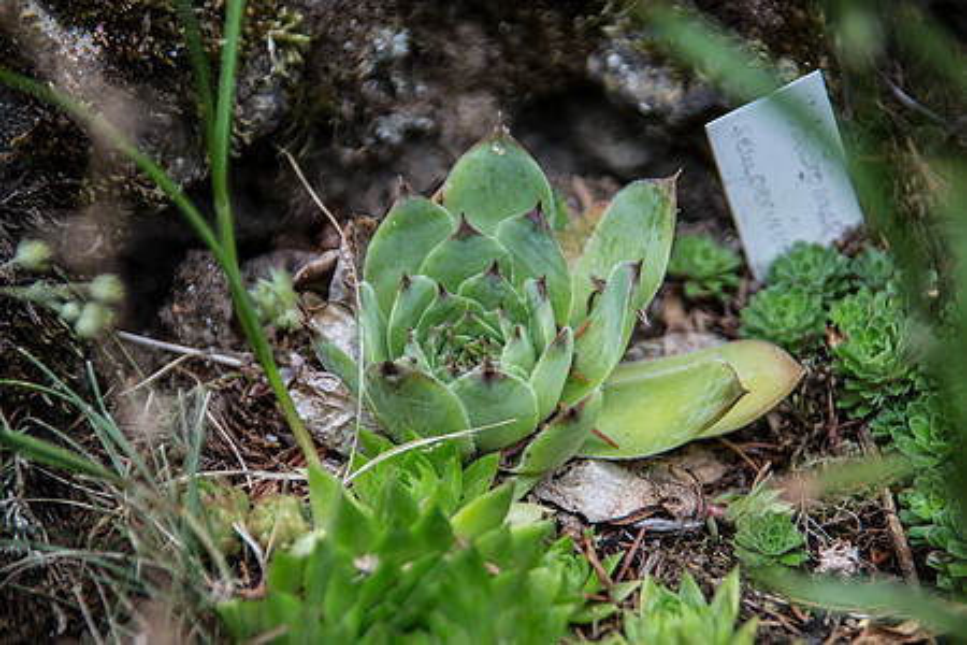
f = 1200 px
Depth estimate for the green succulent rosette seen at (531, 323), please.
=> The depth is 31 centimeters.
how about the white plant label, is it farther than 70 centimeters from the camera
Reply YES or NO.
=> NO
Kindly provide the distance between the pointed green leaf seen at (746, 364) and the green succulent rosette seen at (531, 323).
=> I get 6 centimeters.
